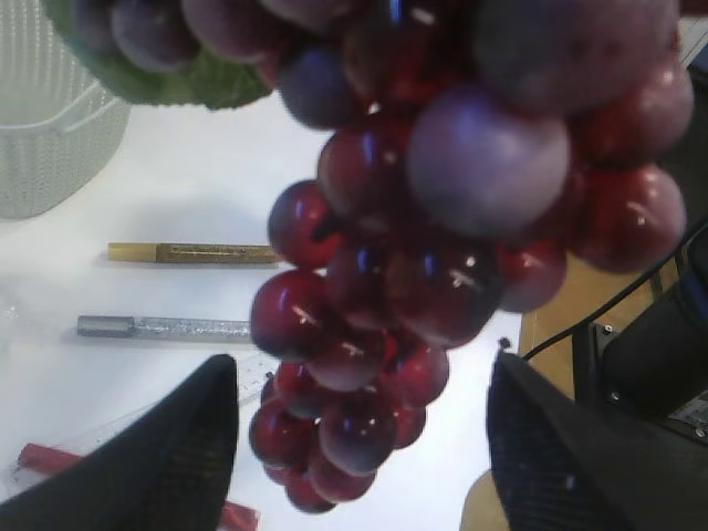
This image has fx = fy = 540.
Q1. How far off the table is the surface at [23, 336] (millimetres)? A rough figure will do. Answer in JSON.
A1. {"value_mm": 0}

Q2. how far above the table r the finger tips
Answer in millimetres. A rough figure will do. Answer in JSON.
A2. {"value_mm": 223}

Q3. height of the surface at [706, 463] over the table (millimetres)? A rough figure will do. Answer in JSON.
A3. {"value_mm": 30}

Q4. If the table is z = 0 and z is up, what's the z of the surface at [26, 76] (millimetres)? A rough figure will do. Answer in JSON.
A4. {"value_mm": 20}

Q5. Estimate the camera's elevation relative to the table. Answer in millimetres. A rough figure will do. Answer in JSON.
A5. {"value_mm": 326}

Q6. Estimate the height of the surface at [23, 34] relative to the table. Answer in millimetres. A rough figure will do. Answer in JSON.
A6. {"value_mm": 54}

